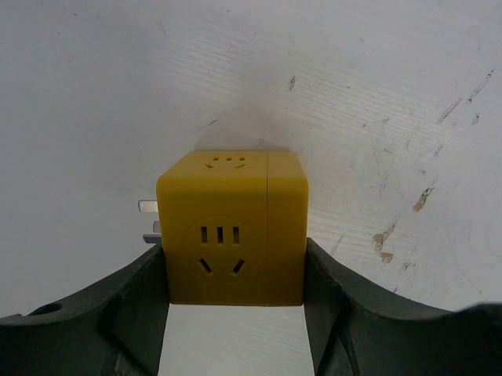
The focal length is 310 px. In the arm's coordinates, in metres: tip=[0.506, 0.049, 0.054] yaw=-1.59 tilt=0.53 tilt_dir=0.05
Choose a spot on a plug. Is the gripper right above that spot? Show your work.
Plug: pixel (232, 207)
Going straight down, the gripper lands at: (239, 240)
Gap right in the picture ≈ -0.001 m
Gap up in the picture ≈ 0.026 m
Picture right, in the arm's axes = (cos(yaw), sin(yaw)) = (cos(-1.59), sin(-1.59)) = (-0.019, -1.000)
Picture up, in the arm's axes = (-sin(yaw), cos(yaw)) = (1.000, -0.019)
Move = gap right × picture right + gap up × picture up = -0.001 × (-0.019, -1.000) + 0.026 × (1.000, -0.019) = (0.026, 0.001) m
New position = tip + move = (0.506, 0.049) + (0.026, 0.001) = (0.532, 0.050) m
Length of the move = √(0.026² + 0.001²) = 0.026 m
Lined up (within 0.02 m)? 0.026 ≥ 0.02, so no
